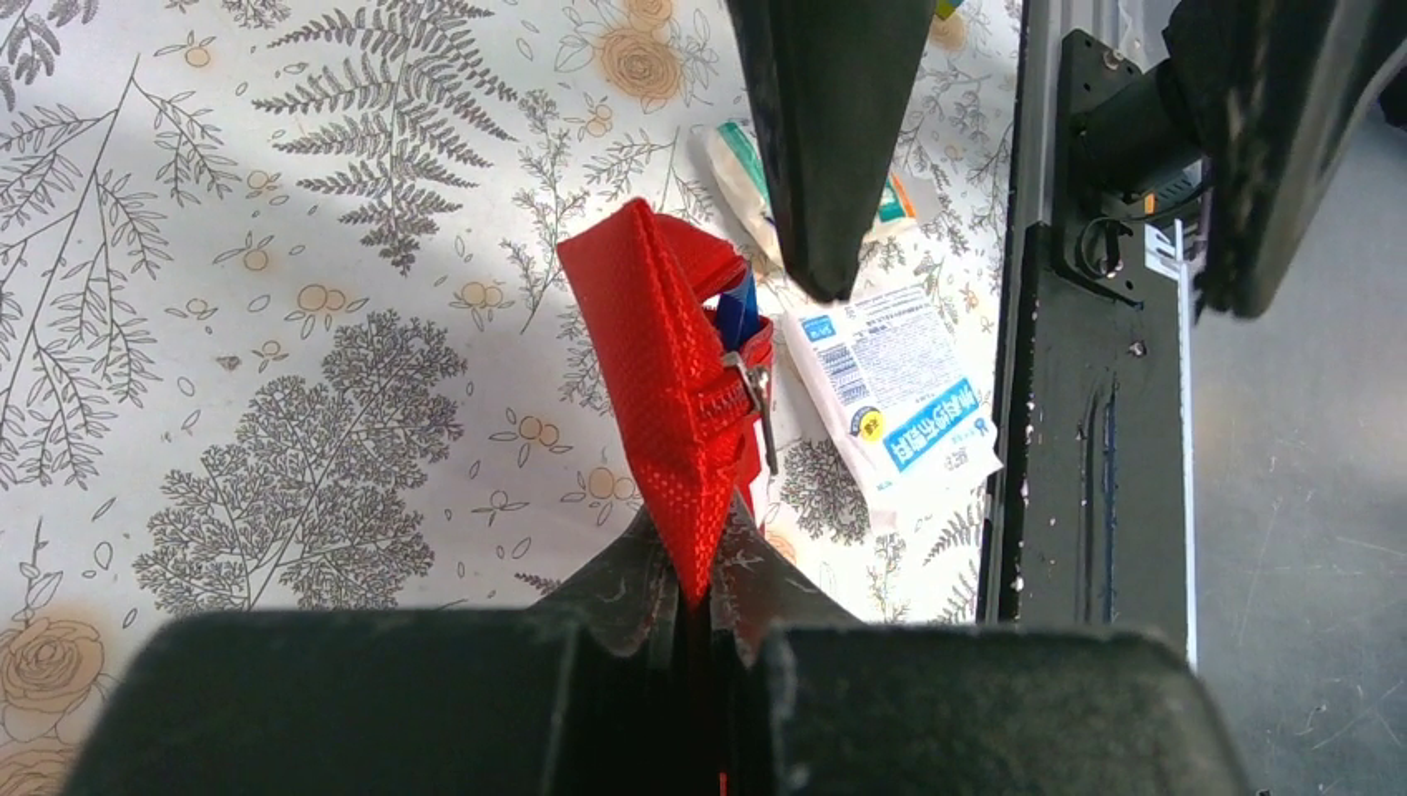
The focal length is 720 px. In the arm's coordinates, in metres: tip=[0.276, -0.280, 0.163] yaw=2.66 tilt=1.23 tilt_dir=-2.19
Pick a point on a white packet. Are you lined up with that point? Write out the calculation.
White packet: pixel (911, 430)
Going straight down, the gripper lands at: (566, 567)
Offset right in the picture ≈ 0.154 m
Offset up in the picture ≈ 0.067 m
Picture right, in the arm's axes = (cos(yaw), sin(yaw)) = (cos(2.66), sin(2.66)) = (-0.886, 0.463)
Picture up, in the arm's axes = (-sin(yaw), cos(yaw)) = (-0.463, -0.886)
Move = offset right · picture right + offset up · picture up = 0.154 · (-0.886, 0.463) + 0.067 · (-0.463, -0.886) = (-0.167, 0.012) m
New position = tip + move = (0.276, -0.280) + (-0.167, 0.012) = (0.109, -0.268) m
Length of the move = √((-0.167)² + 0.012²) = 0.167 m
Lined up (within 0.02 m)? 0.167 ≥ 0.02, so no
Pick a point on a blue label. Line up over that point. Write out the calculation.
Blue label: pixel (949, 407)
Going straight down, the gripper lands at: (566, 567)
Offset right in the picture ≈ 0.181 m
Offset up in the picture ≈ 0.082 m
Picture right, in the arm's axes = (cos(yaw), sin(yaw)) = (cos(2.66), sin(2.66)) = (-0.886, 0.463)
Picture up, in the arm's axes = (-sin(yaw), cos(yaw)) = (-0.463, -0.886)
Move = offset right · picture right + offset up · picture up = 0.181 · (-0.886, 0.463) + 0.082 · (-0.463, -0.886) = (-0.198, 0.011) m
New position = tip + move = (0.276, -0.280) + (-0.198, 0.011) = (0.078, -0.269) m
Length of the move = √((-0.198)² + 0.011²) = 0.198 m
Lined up before moving (within 0.02 m)? 0.198 ≥ 0.02, so no
